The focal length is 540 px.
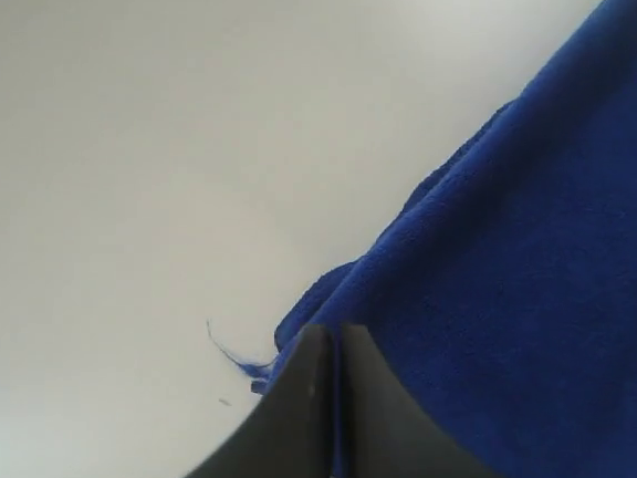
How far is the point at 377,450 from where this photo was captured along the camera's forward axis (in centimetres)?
7.2

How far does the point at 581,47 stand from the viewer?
23.2 centimetres

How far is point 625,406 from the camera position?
0.671 feet

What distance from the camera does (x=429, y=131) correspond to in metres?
0.266

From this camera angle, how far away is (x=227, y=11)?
12.80 inches

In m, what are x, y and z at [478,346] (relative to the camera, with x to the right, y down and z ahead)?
(0.065, 0.044, 0.224)

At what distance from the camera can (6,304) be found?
0.305 meters

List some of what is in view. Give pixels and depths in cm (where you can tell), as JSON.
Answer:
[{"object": "loose blue thread", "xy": [248, 367]}, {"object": "towel", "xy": [528, 256], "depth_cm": 22.7}]

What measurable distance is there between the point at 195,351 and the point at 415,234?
0.403 ft

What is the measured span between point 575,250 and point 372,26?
159 mm

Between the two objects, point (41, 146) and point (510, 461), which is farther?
point (41, 146)

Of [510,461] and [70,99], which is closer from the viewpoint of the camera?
[510,461]

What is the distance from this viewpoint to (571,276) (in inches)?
8.67

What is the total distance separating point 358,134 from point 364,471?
0.744 feet

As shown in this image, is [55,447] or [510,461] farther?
[55,447]

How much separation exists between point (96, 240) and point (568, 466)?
250 millimetres

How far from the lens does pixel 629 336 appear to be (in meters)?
0.209

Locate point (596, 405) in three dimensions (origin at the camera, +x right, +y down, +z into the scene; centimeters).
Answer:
(10.4, 6.2, 20.7)
